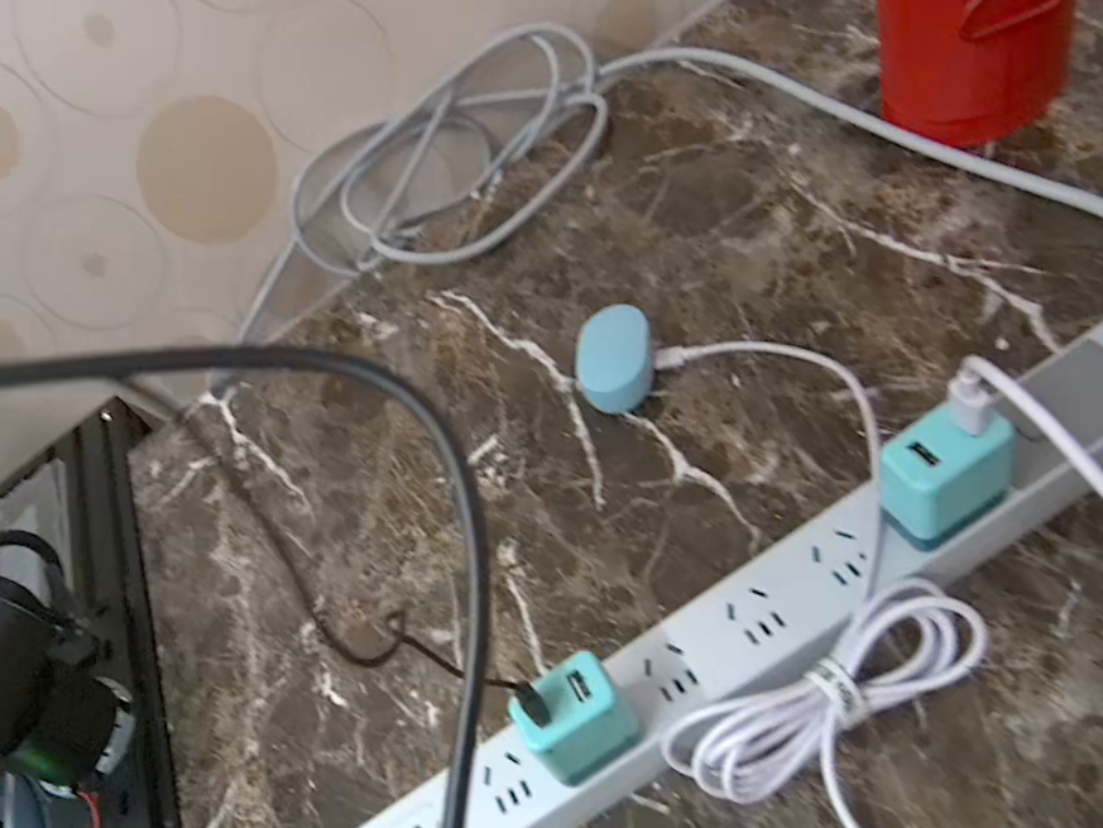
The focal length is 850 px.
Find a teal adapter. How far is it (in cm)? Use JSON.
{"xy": [585, 733], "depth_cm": 32.7}
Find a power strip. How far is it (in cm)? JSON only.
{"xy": [771, 613], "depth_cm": 35.6}
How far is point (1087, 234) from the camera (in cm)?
40.8
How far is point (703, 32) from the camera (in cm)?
61.7
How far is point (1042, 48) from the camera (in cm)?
42.5
